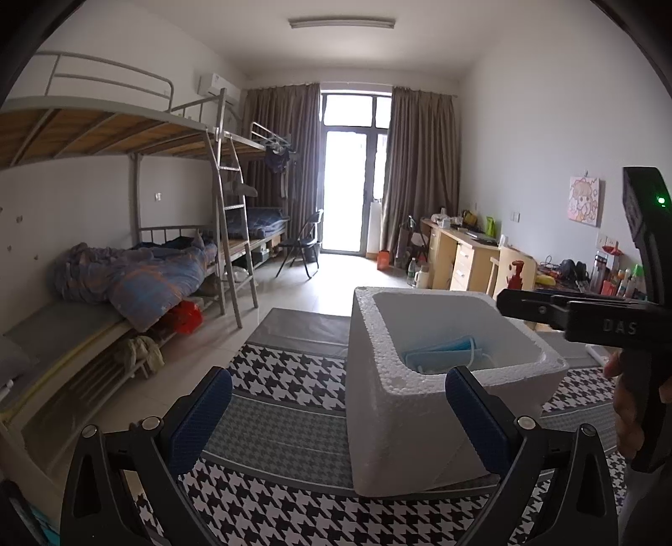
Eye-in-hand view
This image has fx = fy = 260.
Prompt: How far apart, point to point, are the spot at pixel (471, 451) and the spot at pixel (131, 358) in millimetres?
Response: Close to 1643 millimeters.

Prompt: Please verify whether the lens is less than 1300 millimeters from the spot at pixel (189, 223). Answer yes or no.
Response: no

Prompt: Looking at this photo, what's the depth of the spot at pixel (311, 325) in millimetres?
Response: The depth is 533 millimeters.

